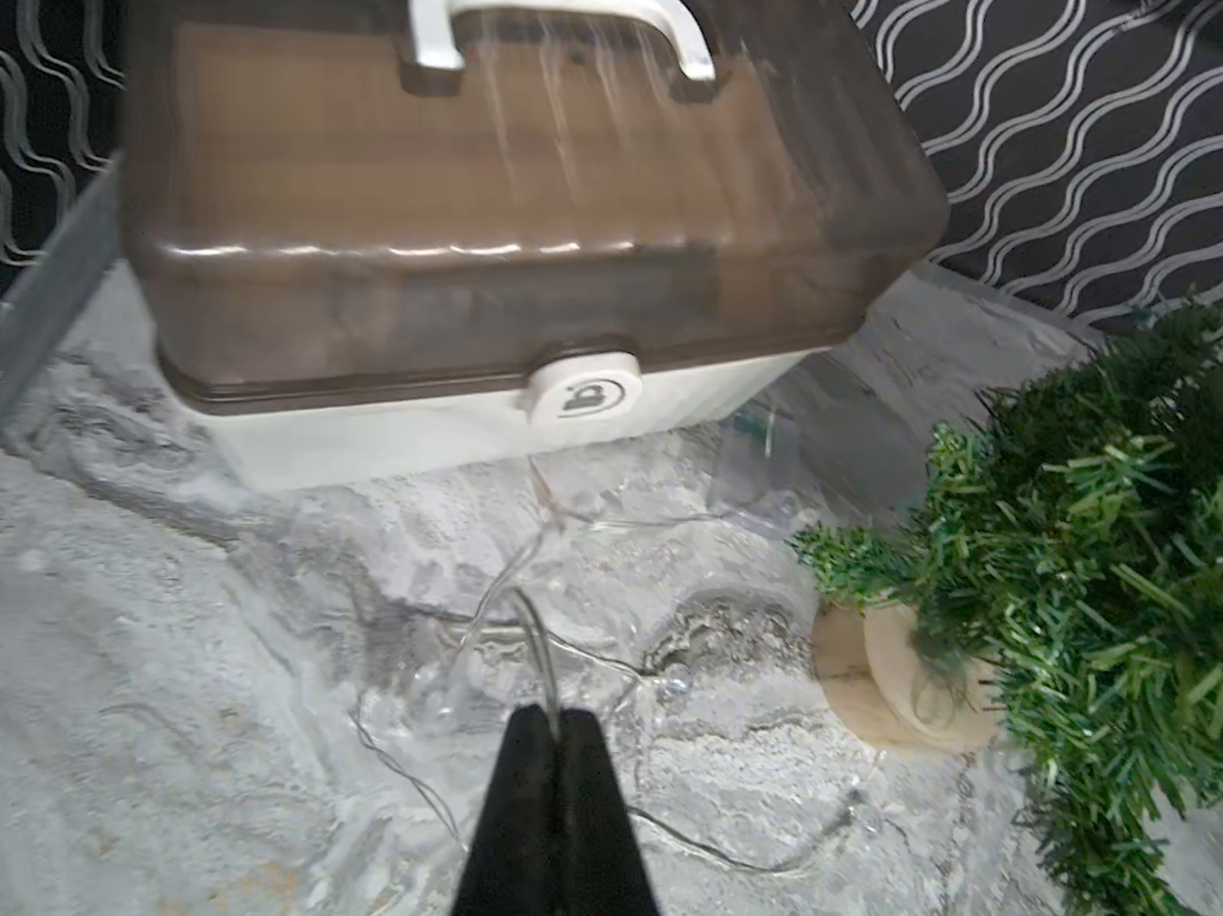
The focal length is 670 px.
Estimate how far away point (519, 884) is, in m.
0.064
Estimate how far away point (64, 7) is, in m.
0.353
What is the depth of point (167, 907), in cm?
29.0
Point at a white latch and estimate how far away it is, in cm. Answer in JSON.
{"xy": [580, 387], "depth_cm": 27.4}
